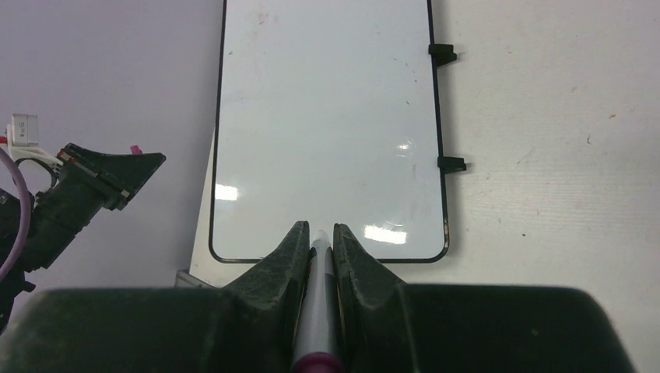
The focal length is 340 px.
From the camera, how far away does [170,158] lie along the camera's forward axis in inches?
33.19

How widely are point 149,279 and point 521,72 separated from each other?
0.868 metres

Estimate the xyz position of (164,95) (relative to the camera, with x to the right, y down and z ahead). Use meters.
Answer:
(-0.398, -0.221, 0.822)

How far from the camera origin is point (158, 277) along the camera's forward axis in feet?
2.743

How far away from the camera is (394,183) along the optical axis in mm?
415

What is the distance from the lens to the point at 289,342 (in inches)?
2.62

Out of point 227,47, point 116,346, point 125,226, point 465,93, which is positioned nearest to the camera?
point 116,346

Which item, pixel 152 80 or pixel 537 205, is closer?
pixel 537 205

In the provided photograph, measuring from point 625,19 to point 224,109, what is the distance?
46.3 centimetres

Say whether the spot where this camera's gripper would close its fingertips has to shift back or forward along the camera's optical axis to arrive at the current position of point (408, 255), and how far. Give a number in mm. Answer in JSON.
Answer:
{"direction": "forward", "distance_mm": 249}

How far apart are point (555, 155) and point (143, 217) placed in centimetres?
82.2

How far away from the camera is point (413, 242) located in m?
0.399

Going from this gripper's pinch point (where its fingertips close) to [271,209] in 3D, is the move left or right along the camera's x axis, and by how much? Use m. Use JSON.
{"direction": "left", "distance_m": 0.069}

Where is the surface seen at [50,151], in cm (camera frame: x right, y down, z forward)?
(-55.4, -6.8, 66.7)

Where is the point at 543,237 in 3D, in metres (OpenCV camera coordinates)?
(0.225, 0.053, 0.348)

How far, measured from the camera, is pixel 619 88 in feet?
1.064

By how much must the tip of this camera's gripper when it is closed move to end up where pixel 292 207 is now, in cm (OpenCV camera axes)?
(-4.1, 0.9, 28.0)

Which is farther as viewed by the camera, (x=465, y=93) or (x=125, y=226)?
(x=125, y=226)

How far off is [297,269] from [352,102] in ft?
1.238

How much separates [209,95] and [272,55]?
0.497 m

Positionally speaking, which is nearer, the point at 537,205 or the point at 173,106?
the point at 537,205

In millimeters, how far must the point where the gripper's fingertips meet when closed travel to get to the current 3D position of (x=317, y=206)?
276

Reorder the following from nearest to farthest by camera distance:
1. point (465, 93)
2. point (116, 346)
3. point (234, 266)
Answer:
point (116, 346)
point (465, 93)
point (234, 266)

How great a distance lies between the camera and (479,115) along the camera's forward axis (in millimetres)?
413

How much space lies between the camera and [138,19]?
0.769 m

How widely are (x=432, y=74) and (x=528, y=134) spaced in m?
0.138

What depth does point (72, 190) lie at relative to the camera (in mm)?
416
